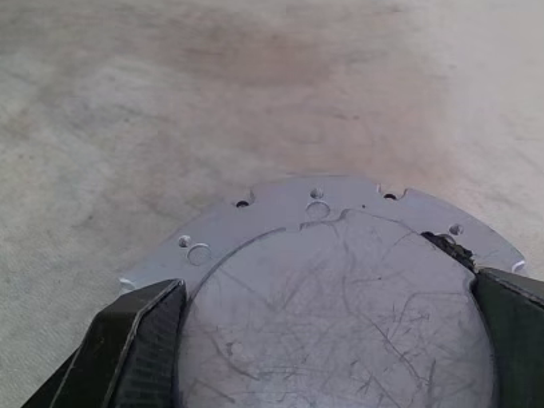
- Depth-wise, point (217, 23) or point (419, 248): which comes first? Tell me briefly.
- From the camera's viewpoint, the closer of point (217, 23) and point (419, 248) is point (419, 248).
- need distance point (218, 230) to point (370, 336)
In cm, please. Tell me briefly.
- Measured in 3D, the distance from point (218, 230) to point (370, 336) is 4.0 cm.
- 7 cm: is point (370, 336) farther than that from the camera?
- yes
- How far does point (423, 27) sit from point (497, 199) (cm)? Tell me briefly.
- The Euclidean distance from point (497, 199) to point (423, 27) measures 8.9 cm.
